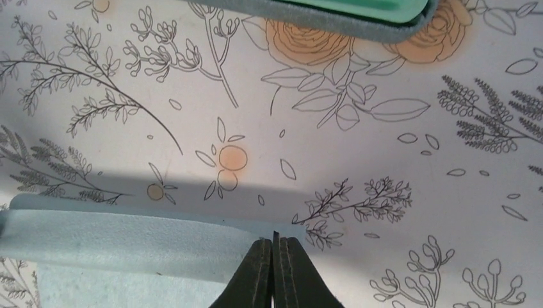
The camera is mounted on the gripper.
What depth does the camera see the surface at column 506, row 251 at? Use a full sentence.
The camera sees the surface at column 506, row 251 at a depth of 9.9 cm.

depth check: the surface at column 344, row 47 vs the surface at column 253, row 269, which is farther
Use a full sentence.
Given the surface at column 344, row 47 and the surface at column 253, row 269, the farther one from the lens is the surface at column 344, row 47.

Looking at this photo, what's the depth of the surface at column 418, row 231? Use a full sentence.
From the viewpoint of this photo, the surface at column 418, row 231 is 10.5 cm away.

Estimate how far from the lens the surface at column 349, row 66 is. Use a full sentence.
The surface at column 349, row 66 lies at roughly 10.4 cm from the camera.

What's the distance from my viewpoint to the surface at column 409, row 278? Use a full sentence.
The camera sees the surface at column 409, row 278 at a depth of 10.8 cm.

